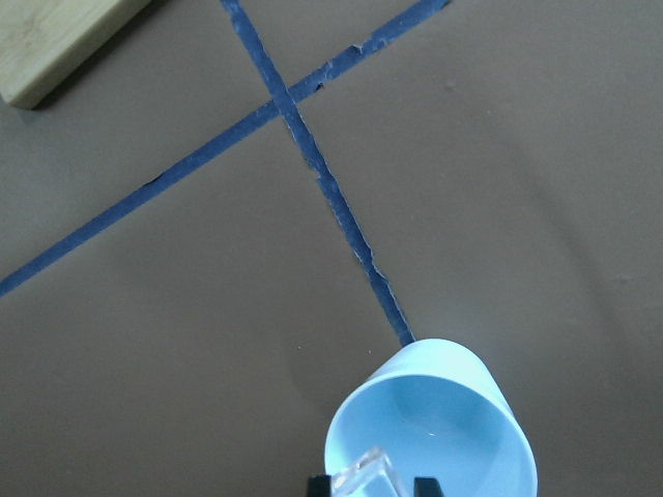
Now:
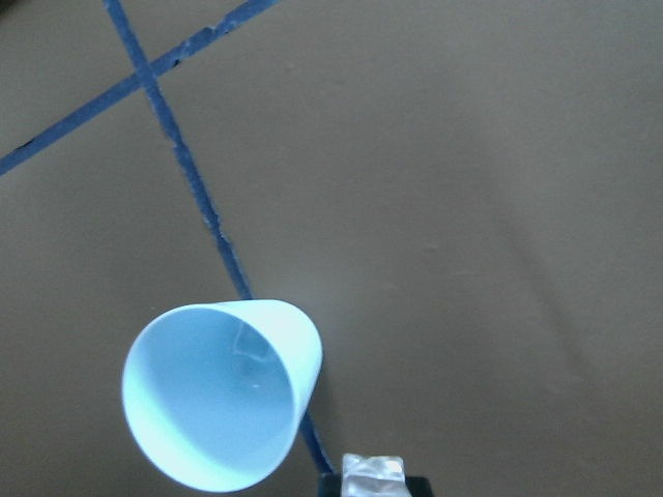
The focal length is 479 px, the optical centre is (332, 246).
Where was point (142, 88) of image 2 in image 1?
[280, 116]
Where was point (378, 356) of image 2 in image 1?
[560, 396]
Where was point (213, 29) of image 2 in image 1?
[360, 48]
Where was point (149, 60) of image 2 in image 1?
[288, 86]
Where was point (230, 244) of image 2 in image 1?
[385, 279]
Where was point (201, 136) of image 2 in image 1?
[349, 164]
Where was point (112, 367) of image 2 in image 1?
[258, 407]
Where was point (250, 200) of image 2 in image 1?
[406, 231]
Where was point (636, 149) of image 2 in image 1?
out of view
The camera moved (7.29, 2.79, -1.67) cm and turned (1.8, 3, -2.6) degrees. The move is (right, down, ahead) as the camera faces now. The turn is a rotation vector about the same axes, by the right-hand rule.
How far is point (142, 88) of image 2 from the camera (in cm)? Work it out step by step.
Same point in image 1: (280, 116)
Lens distortion: small
Corrected for the turn = (280, 116) rotated by (-1.8, -3, 2.6) degrees = (261, 128)
Shift in x = 261 - 142 = 119 px
Pixels from centre = 261 - 332 = -71 px
Depth = (focal length * move right - pixels from centre * move ahead) / shift = (479 * 7.29 - (-71) * (-1.67)) / 119 = (3491.91 - 118.57) / 119 = 3373.34 / 119 = 28.3 cm
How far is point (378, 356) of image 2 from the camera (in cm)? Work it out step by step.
Same point in image 1: (560, 396)
Lens distortion: small
Corrected for the turn = (560, 396) rotated by (-1.8, -3, 2.6) degrees = (525, 419)
Shift in x = 525 - 378 = 147 px
Pixels from centre = 525 - 332 = 193 px
Depth = (focal length * move right - pixels from centre * move ahead) / shift = (479 * 7.29 - 193 * (-1.67)) / 147 = (3491.91 - (-322.31)) / 147 = 3814.22 / 147 = 25.9 cm
